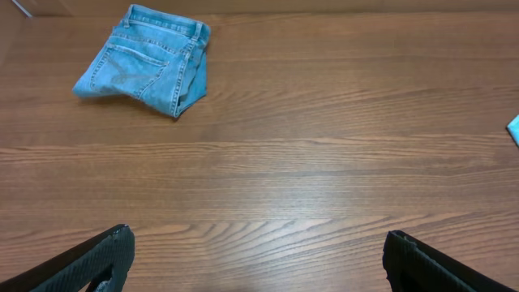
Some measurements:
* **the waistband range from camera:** 0.575 metres
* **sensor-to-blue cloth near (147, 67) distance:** 0.543 metres
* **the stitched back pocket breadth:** 0.120 metres
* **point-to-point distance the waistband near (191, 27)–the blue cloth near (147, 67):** 0.132 metres
